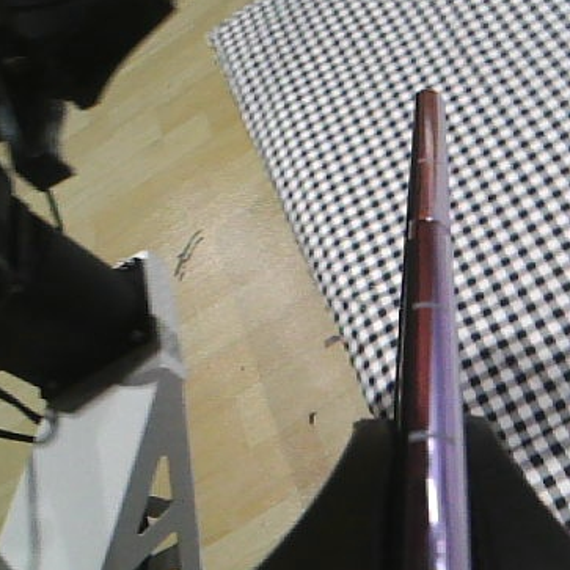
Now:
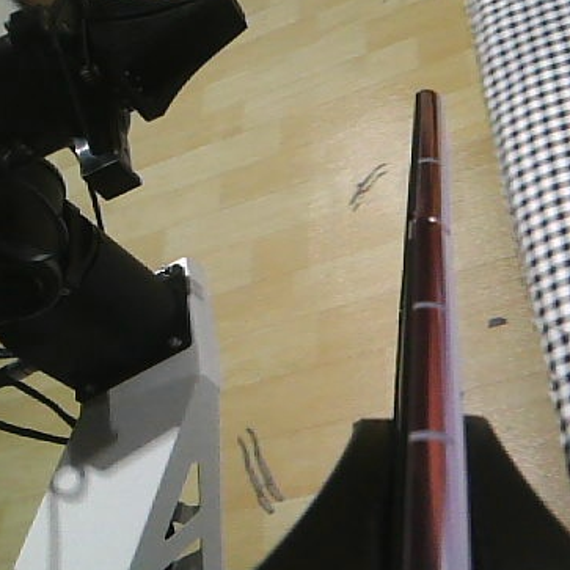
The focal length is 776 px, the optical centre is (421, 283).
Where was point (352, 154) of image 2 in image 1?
[168, 230]
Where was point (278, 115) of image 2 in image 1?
[89, 213]
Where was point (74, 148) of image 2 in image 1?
moved
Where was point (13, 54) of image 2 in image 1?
moved
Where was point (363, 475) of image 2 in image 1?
on the gripper
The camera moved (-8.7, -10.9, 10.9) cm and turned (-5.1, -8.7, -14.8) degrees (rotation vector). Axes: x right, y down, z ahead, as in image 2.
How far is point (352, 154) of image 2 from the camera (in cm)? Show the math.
Match in image 1: (168, 230)
Lens distortion: small
Without the rotation = (168, 230) rotated by (5.1, 8.7, 14.8) degrees = (319, 117)
Shift in y = 117 - 154 = -37 px
Pixels from centre = 117 - 283 = -166 px
Depth = (focal length * move down - pixels from centre * move ahead) / shift = (776 * (-10.9) - (-166) * 10.9) / (-37) = (-8458.4 - (-1809.4)) / (-37) = -6649 / (-37) = 179.7 cm
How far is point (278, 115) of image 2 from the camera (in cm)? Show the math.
Match in image 1: (89, 213)
Lens distortion: small
Without the rotation = (89, 213) rotated by (5.1, 8.7, 14.8) degrees = (252, 83)
Shift in y = 83 - 115 = -32 px
Pixels from centre = 83 - 283 = -200 px
Depth = (focal length * move down - pixels from centre * move ahead) / shift = (776 * (-10.9) - (-200) * 10.9) / (-32) = (-8458.4 - (-2180)) / (-32) = -6278.4 / (-32) = 196.2 cm
